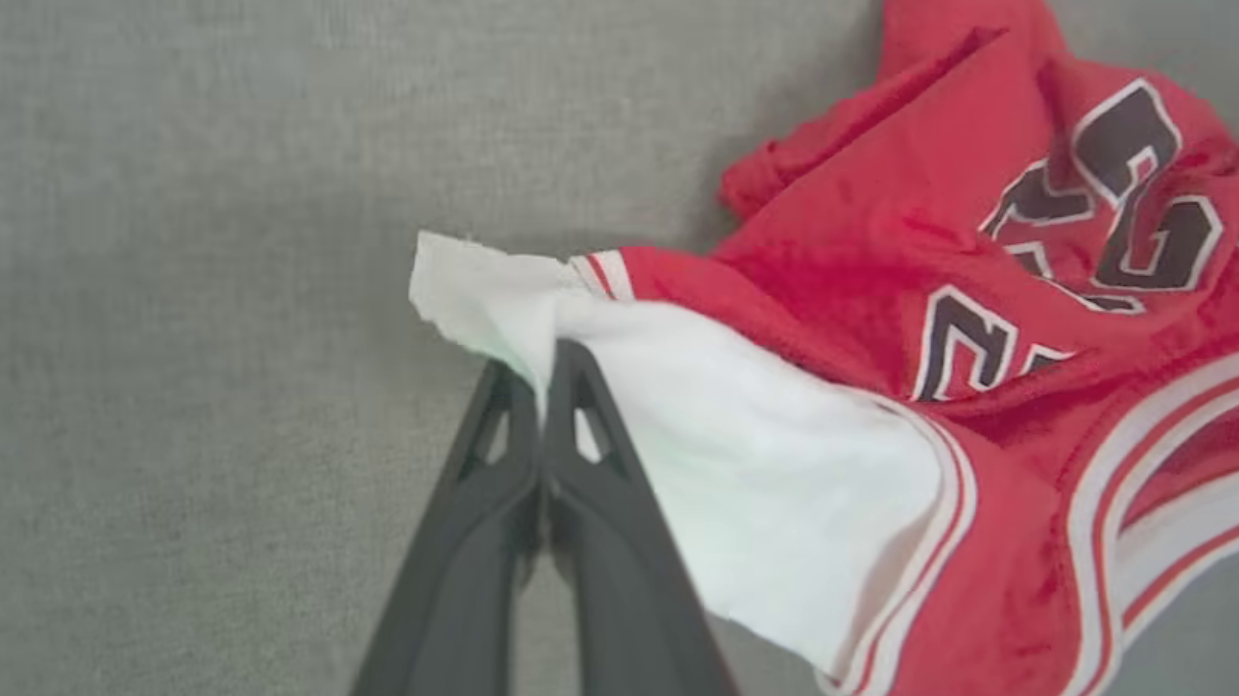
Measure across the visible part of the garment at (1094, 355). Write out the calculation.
Actual size ≈ 19.7 cm
Endpoints: (883, 50), (1230, 553)
Size in the image = √((1230 − 883)² + (553 − 50)²) = 611 px
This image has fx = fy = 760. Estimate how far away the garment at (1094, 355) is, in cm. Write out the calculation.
Distance from the camera = focal length × actual size ÷ size in the image = 760 × 19.7 ÷ 611 = 24.5 cm
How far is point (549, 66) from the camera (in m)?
0.261
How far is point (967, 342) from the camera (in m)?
0.219
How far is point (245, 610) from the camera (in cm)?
20.9
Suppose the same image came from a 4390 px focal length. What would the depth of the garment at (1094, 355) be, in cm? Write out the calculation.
Distance from the camera = focal length × actual size ÷ size in the image = 4390 × 19.7 ÷ 611 = 141.5 cm
